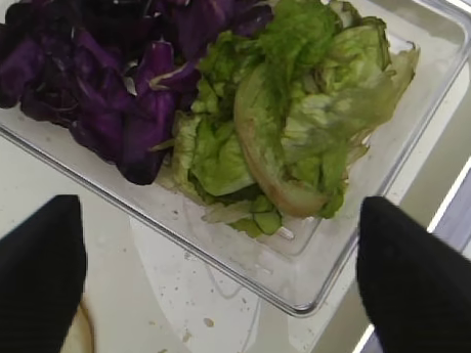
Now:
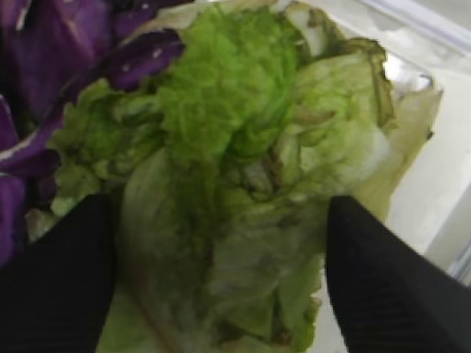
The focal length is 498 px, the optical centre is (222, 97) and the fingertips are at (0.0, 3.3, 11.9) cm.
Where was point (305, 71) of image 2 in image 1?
[340, 34]
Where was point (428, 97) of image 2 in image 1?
[412, 54]
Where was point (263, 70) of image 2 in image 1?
[318, 19]
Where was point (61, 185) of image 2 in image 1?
[200, 91]
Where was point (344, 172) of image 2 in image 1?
[360, 84]
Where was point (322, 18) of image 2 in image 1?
[349, 7]
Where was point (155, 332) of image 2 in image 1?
[252, 165]
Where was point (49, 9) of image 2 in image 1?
out of view
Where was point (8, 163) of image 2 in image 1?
[170, 80]
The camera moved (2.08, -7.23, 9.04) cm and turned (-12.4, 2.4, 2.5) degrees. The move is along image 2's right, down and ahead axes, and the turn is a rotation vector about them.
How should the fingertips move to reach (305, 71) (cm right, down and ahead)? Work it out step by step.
Same point in image 1: (340, 34)
Lens distortion: small
Corrected for the turn = (340, 34) rotated by (12.4, -2.4, -2.5) degrees = (318, -84)
Disparity in y = -84 - 71 = -155 px
Pixels from centre = -84 - 97 = -181 px
Depth = (focal length × move down - pixels from centre × move ahead) / disparity = (498 × (-7.23) - (-181) × 9.04) / (-155) = (-3600.54 - (-1636.24)) / (-155) = -1964.3 / (-155) = 12.7 cm
Right of the camera = (x - centre x) × depth / focal length = (305 - 222) × 12.7 / 498 = 2.1 cm
Down from the camera = (y - centre y) × depth / focal length = (71 - 97) × 12.7 / 498 = -0.7 cm
Offset = (right, down, depth) - fingertips = (2.1, -0.7, 12.7) - (0.0, 3.3, 11.9) = (2.1, -4.0, 0.8) cm
Between the fingers? no
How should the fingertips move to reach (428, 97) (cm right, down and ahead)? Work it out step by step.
Same point in image 1: (412, 54)
Lens distortion: small
Corrected for the turn = (412, 54) rotated by (12.4, -2.4, -2.5) degrees = (392, -65)
Disparity in y = -65 - 97 = -162 px
Pixels from centre = -65 - 97 = -162 px
Depth = (focal length × move down - pixels from centre × move ahead) / disparity = (498 × (-7.23) - (-162) × 9.04) / (-162) = (-3600.54 - (-1464.48)) / (-162) = -2136.06 / (-162) = 13.2 cm
Right of the camera = (x - centre x) × depth / focal length = (428 - 222) × 13.2 / 498 = 5.5 cm
Down from the camera = (y - centre y) × depth / focal length = (97 - 97) × 13.2 / 498 = 0.0 cm
Offset = (right, down, depth) - fingertips = (5.5, 0.0, 13.2) - (0.0, 3.3, 11.9) = (5.5, -3.3, 1.3) cm
Between the fingers? no
